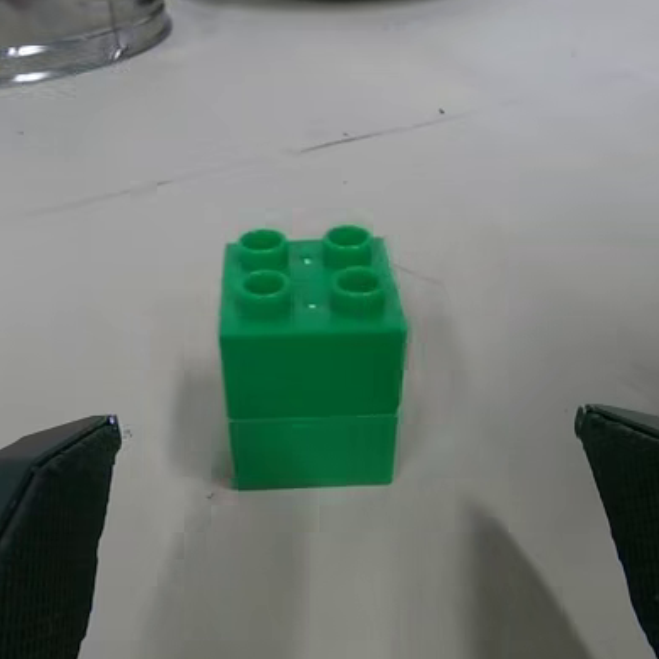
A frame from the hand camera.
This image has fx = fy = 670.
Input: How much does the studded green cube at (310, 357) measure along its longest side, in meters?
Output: 0.047 meters
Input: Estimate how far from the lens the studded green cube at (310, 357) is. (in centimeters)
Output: 11.0 centimeters
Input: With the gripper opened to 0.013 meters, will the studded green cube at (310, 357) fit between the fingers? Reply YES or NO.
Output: NO
